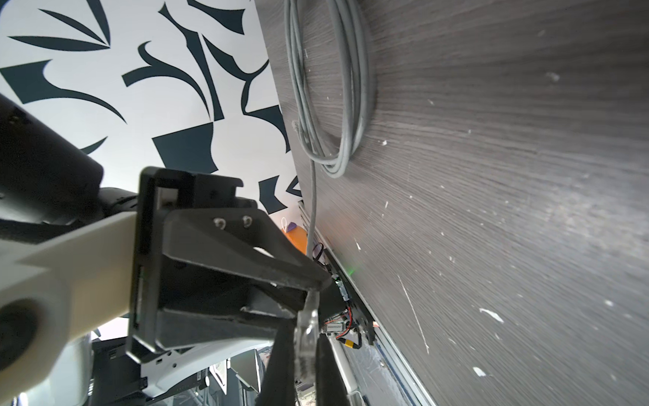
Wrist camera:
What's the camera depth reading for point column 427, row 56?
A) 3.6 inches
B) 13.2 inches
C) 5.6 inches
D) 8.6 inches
C

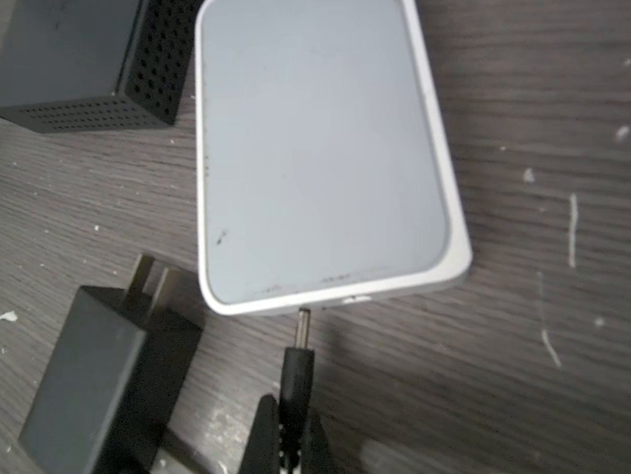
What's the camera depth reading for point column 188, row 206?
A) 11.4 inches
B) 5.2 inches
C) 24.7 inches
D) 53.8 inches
B

